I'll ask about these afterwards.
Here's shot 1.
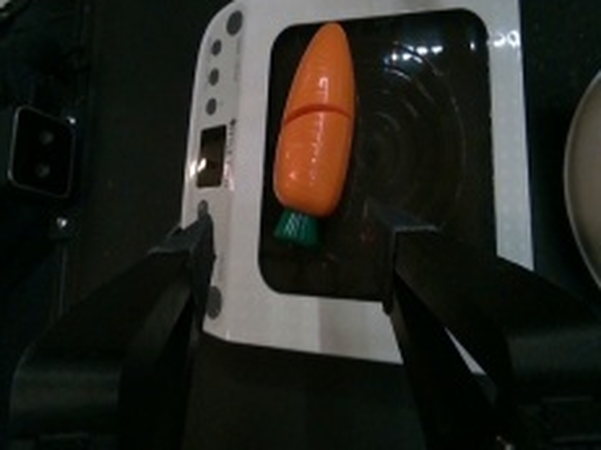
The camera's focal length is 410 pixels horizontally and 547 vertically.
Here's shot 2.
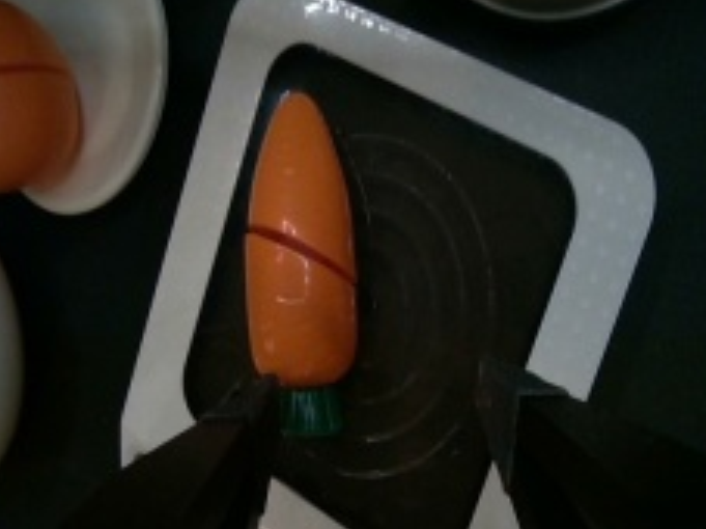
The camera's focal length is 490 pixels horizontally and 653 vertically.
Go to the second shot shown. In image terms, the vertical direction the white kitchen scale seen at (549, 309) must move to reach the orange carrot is up.
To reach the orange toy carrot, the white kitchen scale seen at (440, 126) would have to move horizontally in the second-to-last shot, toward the left.
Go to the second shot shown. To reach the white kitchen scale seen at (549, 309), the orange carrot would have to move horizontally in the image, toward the right.
